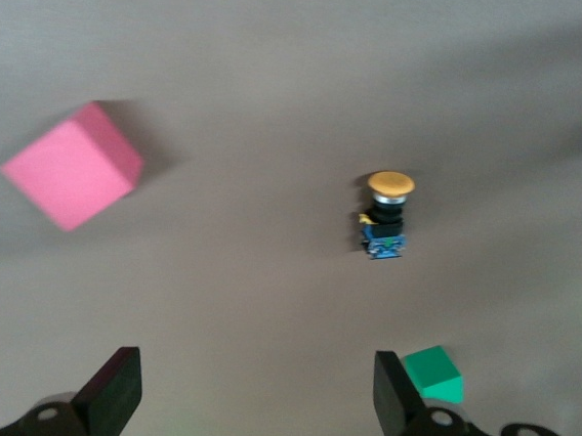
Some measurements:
<question>need distance the point at (14, 82) to the point at (518, 22)
[cm] Just the number.</question>
<answer>39.8</answer>
<question>need distance the point at (302, 200) to the point at (150, 300)
[cm] Just the number.</question>
<answer>18.1</answer>
<question>need distance the point at (334, 240) to the point at (79, 3)
[cm] Just the number.</question>
<answer>28.5</answer>
<question>How far does the camera sit from the point at (79, 3)? [cm] Just the number.</question>
<answer>26.8</answer>
<question>Can you tell me whether the point at (302, 200) or the point at (169, 97) is closer to the camera?</question>
<answer>point at (169, 97)</answer>
<question>Estimate depth: the point at (518, 22). [cm] Just the number.</question>
<answer>33.3</answer>
<question>Is the point at (14, 82) further back in the scene than the point at (334, 240)? Answer yes or no.</question>
<answer>No</answer>
